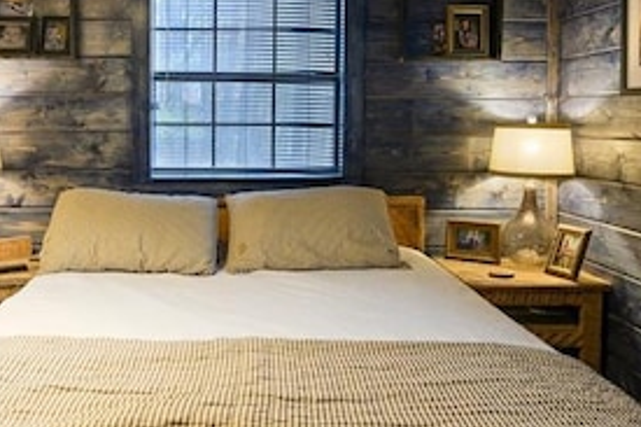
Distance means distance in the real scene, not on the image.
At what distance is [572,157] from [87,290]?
6.92ft

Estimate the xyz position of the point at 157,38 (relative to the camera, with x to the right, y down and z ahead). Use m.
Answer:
(-0.80, -0.85, 2.97)

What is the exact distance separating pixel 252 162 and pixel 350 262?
2.60 feet

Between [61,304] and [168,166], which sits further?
[168,166]

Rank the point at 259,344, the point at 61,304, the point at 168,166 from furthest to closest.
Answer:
the point at 168,166 > the point at 61,304 > the point at 259,344

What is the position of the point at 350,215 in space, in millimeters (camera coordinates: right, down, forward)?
(107, -5, 2759)

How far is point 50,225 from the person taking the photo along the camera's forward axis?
8.89 ft

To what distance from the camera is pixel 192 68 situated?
9.93 feet

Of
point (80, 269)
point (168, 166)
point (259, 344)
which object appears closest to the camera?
point (259, 344)

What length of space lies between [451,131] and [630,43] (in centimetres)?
85

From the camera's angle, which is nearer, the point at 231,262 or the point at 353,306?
the point at 353,306

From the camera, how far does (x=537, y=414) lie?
1438mm

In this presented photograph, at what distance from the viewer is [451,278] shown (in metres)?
2.63

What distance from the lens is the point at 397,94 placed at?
313cm

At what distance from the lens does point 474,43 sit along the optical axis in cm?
311

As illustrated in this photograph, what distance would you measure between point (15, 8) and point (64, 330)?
1742mm

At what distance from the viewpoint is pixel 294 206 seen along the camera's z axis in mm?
2757

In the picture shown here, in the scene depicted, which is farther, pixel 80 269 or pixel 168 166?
pixel 168 166

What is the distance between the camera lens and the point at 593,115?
2.97 metres

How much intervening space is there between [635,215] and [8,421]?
2.38m

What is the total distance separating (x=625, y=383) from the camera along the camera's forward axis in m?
2.87

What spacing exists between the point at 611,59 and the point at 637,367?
1222 millimetres

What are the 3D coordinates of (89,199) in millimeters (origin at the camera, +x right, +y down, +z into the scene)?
(-984, -62, 2639)
